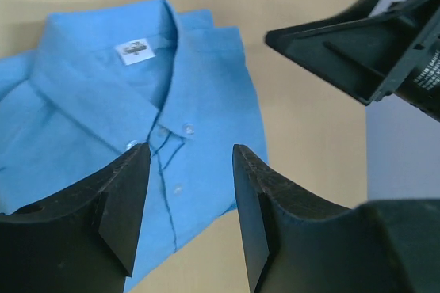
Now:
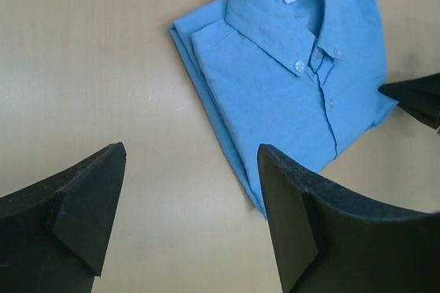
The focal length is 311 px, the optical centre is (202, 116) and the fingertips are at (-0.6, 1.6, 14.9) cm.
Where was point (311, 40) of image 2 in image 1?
[152, 115]
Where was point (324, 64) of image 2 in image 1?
[170, 142]
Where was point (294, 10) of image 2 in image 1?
[137, 74]
